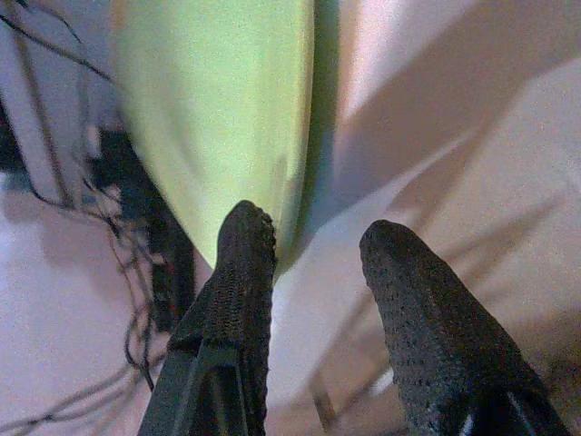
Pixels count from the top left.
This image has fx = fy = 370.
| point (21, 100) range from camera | 54.1 centimetres |
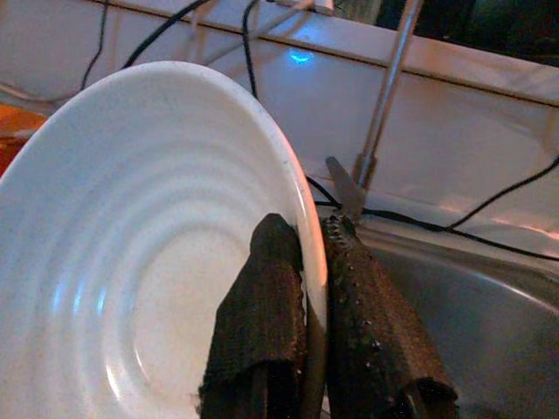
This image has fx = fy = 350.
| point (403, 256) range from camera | 40.9 centimetres |
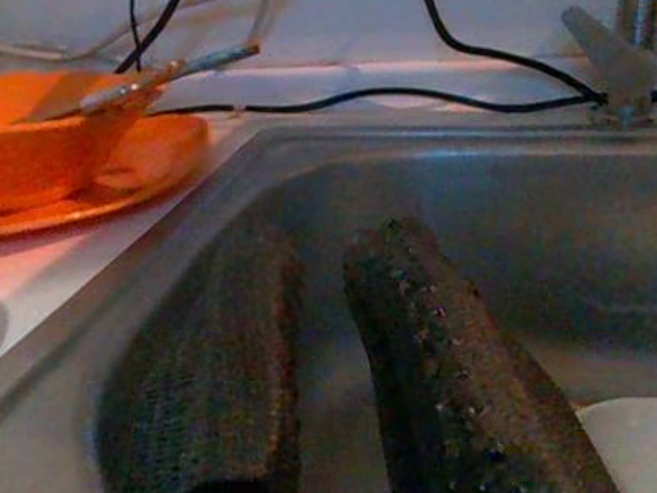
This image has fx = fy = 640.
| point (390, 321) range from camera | 7.8 centimetres |
